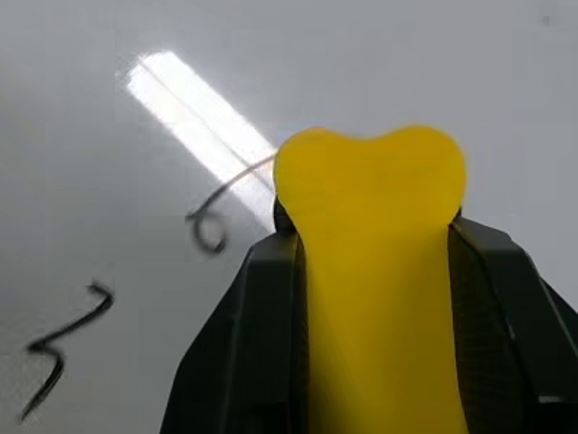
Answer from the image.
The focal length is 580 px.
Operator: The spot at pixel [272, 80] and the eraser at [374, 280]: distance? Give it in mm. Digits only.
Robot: 60
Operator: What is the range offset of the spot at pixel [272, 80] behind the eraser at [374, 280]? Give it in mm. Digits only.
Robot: 39
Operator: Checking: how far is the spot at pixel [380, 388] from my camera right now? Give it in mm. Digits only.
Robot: 87
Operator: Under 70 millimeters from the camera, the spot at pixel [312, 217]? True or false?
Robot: false
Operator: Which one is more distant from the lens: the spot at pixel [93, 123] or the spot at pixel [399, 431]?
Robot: spot at pixel [93, 123]
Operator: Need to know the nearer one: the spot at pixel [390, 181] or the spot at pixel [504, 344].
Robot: spot at pixel [504, 344]
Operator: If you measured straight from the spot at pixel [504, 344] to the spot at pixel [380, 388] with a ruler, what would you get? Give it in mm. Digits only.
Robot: 26
